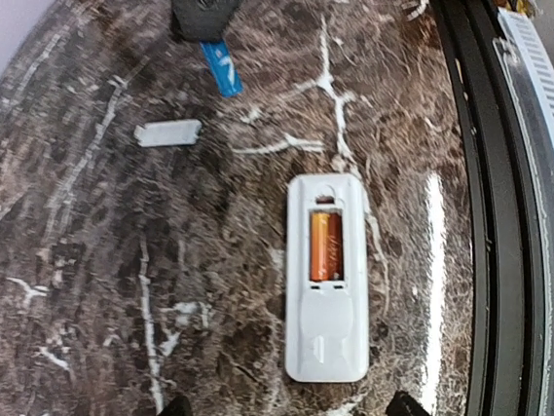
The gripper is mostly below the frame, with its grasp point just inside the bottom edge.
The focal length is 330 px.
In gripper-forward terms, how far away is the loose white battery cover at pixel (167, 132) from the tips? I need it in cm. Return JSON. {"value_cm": 22.2}
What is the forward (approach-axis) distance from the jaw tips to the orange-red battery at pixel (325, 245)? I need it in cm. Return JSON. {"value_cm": 12.0}
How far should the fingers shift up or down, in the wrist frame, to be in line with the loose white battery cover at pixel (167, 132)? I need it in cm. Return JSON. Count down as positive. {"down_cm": -5.8}
